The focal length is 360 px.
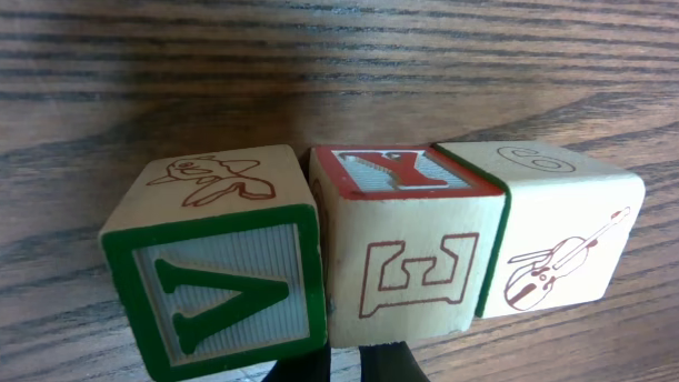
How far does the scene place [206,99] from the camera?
2.78 inches

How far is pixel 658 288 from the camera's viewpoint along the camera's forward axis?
0.129 m

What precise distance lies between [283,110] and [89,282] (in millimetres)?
58

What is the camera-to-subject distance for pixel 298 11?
0.068 m

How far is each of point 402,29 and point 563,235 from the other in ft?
0.166

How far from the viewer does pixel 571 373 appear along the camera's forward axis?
137mm

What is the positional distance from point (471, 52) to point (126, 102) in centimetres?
7.2

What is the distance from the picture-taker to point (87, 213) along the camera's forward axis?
0.242 ft

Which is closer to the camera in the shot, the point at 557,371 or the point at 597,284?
the point at 597,284

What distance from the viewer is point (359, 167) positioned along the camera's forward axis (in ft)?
0.222

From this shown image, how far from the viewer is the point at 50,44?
0.201 feet

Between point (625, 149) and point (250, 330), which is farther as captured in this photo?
point (625, 149)

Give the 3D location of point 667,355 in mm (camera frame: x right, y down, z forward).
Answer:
(136, 68, 148)

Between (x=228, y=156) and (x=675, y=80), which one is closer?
(x=228, y=156)

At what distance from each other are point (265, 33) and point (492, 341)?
114 millimetres

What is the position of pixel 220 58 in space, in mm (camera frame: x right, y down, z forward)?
(-23, -25, 68)

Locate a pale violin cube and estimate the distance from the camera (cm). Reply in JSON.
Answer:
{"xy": [561, 241], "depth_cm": 6.6}

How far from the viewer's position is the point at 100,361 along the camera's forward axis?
0.088 meters
